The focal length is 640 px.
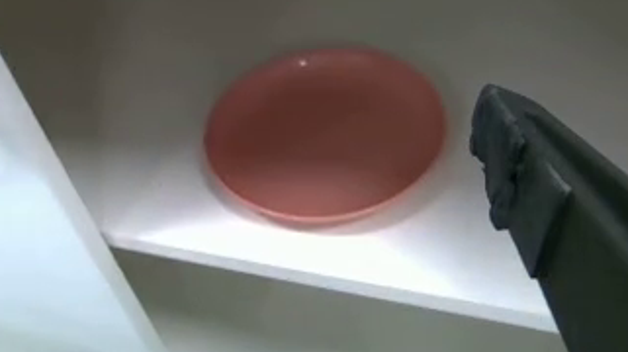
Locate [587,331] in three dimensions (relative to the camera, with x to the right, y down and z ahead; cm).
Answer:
(3.8, 2.2, 10.2)

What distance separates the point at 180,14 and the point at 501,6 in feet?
0.840

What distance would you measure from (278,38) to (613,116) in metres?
0.233

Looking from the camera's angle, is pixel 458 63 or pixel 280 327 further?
pixel 280 327

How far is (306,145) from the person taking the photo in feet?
1.403

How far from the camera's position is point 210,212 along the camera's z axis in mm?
421

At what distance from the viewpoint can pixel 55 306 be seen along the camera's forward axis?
489 millimetres

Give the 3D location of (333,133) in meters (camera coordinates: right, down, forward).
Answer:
(0.011, -0.028, 0.434)

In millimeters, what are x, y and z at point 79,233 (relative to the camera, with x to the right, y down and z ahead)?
(-146, 37, 387)

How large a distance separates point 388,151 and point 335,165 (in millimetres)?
34

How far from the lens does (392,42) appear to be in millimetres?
493

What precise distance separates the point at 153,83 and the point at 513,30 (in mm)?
269

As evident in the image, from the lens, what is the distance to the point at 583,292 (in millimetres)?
103

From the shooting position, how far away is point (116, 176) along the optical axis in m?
0.450

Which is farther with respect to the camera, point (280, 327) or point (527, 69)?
point (280, 327)

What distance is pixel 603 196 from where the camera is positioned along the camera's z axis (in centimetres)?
10.4

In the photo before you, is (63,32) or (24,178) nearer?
(24,178)

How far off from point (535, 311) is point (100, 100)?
1.115 feet

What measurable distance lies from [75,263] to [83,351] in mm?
178

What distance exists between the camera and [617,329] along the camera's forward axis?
0.312 ft

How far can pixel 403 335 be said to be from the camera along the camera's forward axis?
0.640 m
